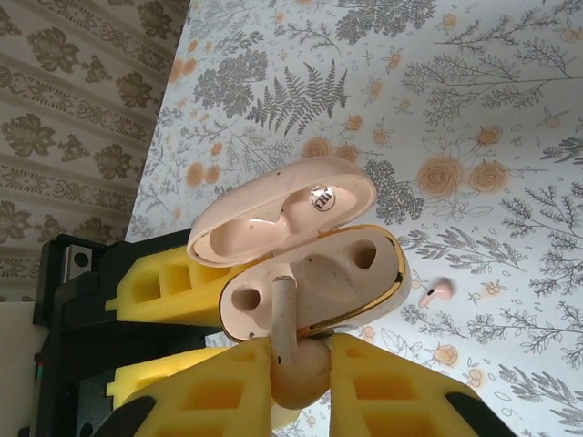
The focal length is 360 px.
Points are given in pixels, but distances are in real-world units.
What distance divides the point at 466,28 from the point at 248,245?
364mm

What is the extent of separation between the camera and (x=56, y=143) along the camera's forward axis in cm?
58.5

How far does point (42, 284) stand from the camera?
0.13 meters

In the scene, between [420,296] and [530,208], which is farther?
[420,296]

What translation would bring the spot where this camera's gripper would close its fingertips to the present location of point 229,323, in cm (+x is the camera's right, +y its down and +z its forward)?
(-1.9, -0.6, 0.5)

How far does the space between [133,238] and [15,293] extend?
204mm

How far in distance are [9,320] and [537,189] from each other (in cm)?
35.0

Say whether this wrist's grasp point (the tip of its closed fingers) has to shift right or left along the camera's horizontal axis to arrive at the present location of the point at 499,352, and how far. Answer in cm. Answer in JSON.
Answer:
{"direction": "right", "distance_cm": 16.7}

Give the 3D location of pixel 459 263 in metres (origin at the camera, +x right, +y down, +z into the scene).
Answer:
(0.148, 0.041, 0.316)

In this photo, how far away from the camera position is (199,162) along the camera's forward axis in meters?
0.55

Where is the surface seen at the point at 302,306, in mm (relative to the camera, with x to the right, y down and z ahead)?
(2, 23, 91)

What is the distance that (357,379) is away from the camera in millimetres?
70

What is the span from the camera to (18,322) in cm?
12.2

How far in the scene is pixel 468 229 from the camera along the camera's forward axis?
0.32 meters

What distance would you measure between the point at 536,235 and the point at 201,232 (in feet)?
0.97

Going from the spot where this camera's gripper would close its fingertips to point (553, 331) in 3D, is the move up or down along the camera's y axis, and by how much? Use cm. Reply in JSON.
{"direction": "down", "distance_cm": 5.2}

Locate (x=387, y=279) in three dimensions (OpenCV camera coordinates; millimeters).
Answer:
(22, 15, 85)

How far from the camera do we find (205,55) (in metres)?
0.59

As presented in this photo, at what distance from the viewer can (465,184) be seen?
12.79 inches

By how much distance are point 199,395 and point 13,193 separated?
644 mm

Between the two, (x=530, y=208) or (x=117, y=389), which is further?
(x=530, y=208)

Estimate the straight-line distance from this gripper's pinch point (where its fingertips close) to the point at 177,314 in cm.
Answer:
4.4

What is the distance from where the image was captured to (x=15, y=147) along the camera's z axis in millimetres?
543

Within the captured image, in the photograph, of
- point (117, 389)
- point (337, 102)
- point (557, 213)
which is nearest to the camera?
point (117, 389)

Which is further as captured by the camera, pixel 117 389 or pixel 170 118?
pixel 170 118

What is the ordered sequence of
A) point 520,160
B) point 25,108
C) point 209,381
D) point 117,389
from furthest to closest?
1. point 25,108
2. point 520,160
3. point 117,389
4. point 209,381

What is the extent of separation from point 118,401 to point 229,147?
1.462 ft
